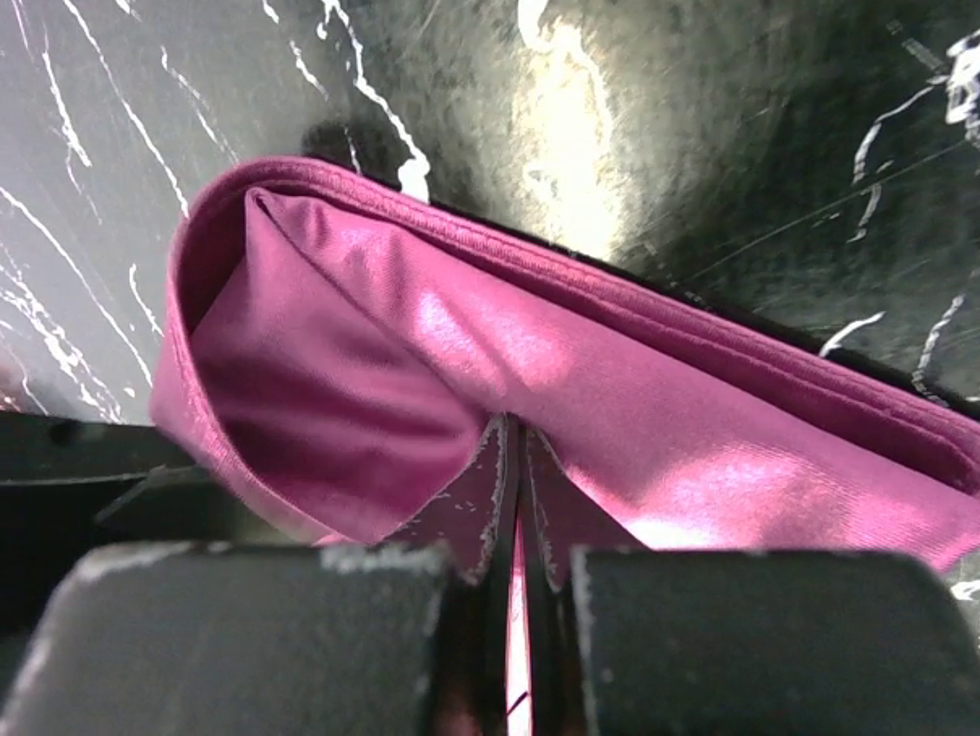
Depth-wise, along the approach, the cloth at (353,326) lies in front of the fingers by 1.3 cm.
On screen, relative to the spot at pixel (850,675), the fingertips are higher.
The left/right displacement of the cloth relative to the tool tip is 3.6 cm to the left.
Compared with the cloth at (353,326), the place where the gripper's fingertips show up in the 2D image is lower.
